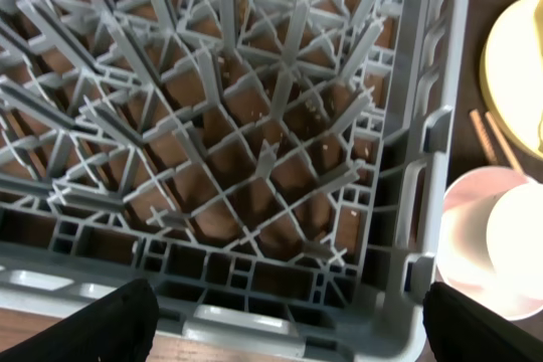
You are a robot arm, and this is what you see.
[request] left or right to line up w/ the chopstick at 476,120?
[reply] Right
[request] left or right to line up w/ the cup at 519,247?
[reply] Right
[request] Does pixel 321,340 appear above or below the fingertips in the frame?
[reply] Below
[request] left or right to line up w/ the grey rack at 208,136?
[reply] Left
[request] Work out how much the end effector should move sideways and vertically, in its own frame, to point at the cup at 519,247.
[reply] Right 6.1 in, down 2.5 in
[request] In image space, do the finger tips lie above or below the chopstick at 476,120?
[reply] Below
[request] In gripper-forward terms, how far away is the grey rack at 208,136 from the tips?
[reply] ~7.8 in
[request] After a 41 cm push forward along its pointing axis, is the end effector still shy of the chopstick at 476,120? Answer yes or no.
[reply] No
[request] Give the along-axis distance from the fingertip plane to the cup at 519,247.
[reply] ~4.2 in
